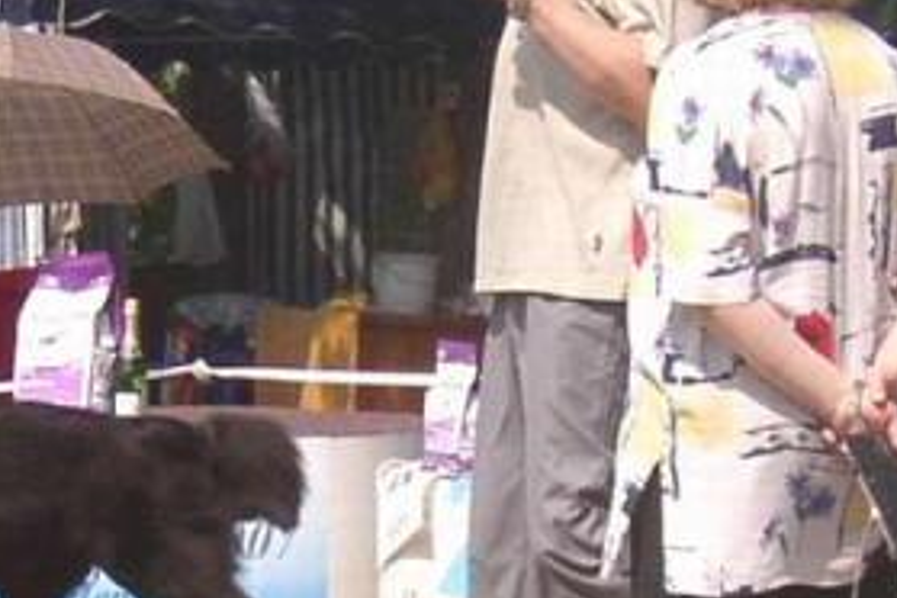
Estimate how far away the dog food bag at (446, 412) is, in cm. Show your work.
Opposite edges: (455, 338), (445, 470)
True span ≈ 36.0 cm
Span in the image = √((455 - 445)² + (470 - 338)²) = 132 px
Focal length ≈ 3710 px
Distance = focal length · true span / span in the image = 3710 · 36.0 / 132 = 1011.8 cm
